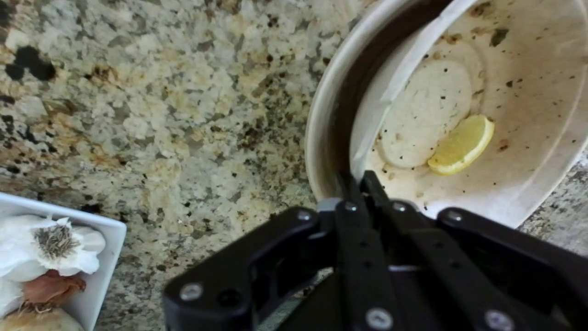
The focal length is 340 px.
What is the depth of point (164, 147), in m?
0.261
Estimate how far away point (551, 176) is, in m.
0.238
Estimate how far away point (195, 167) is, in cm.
27.4
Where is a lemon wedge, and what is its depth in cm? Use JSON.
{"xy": [462, 145], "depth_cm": 26.1}
